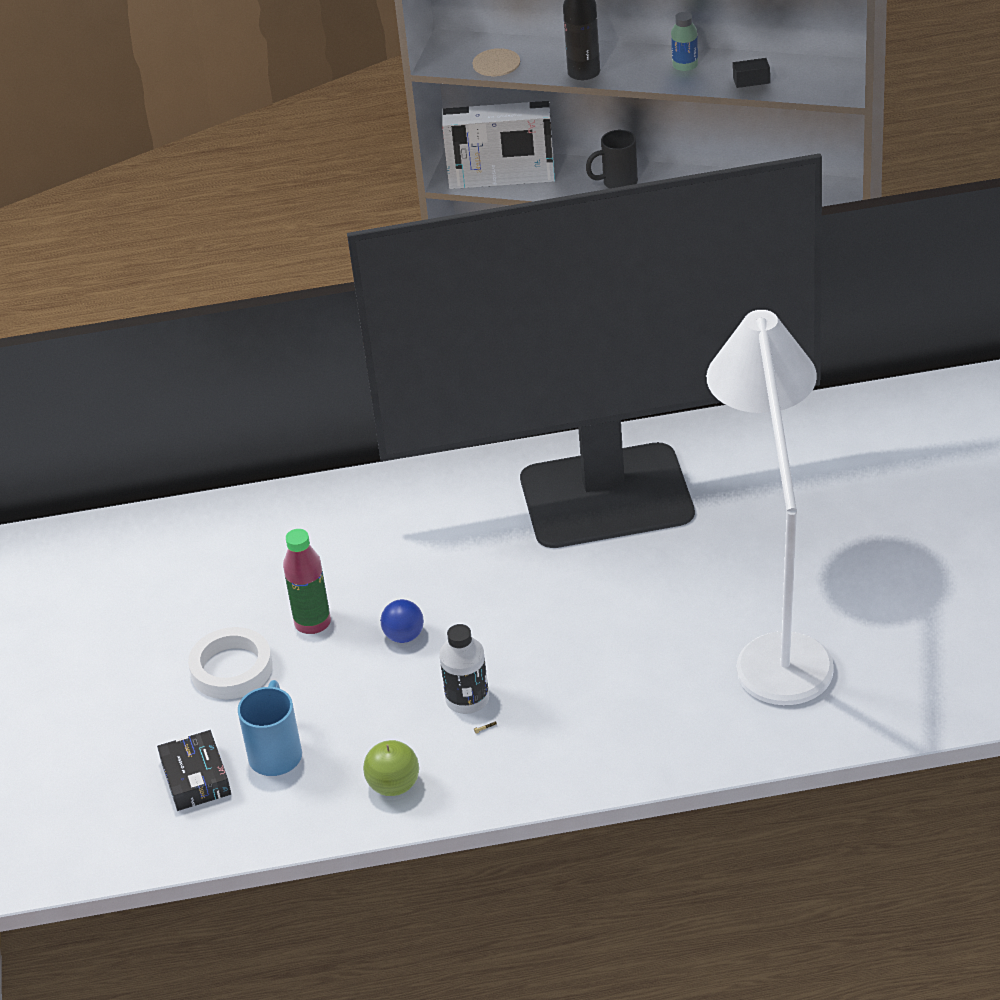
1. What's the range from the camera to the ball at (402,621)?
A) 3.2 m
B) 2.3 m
A)
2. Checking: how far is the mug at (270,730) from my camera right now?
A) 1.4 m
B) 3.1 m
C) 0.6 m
B)
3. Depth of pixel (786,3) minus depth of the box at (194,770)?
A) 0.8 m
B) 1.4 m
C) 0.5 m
B)
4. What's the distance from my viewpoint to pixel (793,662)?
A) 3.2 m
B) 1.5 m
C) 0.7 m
A)
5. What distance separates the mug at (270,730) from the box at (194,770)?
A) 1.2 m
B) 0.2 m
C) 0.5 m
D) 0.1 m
D)
